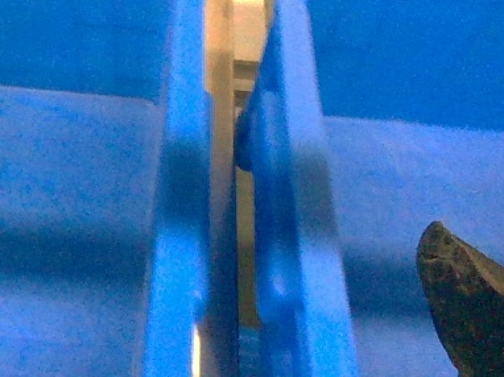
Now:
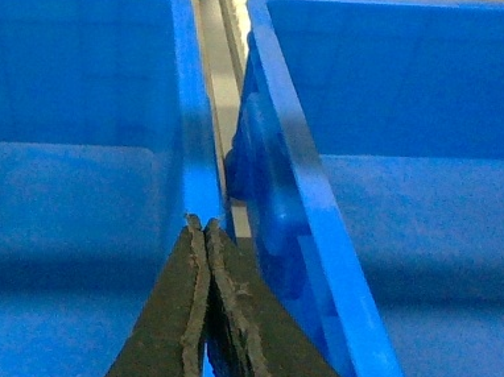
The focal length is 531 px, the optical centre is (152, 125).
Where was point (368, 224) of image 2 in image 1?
[391, 210]
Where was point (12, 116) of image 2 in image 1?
out of view
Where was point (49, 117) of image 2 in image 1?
[37, 64]
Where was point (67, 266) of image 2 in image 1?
[50, 243]
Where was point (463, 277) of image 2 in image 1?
hidden
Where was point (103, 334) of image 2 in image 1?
[82, 326]
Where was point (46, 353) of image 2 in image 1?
[21, 345]
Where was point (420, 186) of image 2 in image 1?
[458, 165]
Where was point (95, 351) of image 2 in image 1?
[72, 345]
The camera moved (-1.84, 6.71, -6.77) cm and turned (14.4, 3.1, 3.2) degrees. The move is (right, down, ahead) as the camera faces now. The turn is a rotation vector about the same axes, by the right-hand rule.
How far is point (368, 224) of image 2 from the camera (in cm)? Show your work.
In image 1: (391, 210)
Lens distortion: small
With the camera's turn undone = (391, 210) rotated by (-14.4, -3.1, -3.2) degrees = (381, 338)
Disparity in y = 338 - 224 = 114 px
Pixels from centre = 338 - 125 = 213 px
Depth = (focal length * move down - pixels from centre * move ahead) / disparity = (531 * 6.71 - 213 * (-6.77)) / 114 = (3563.01 - (-1442.01)) / 114 = 5005.02 / 114 = 43.9 cm
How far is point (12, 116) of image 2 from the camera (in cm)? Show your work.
In image 1: out of view, so can't triangulate
Estimated depth: about 46.6 cm
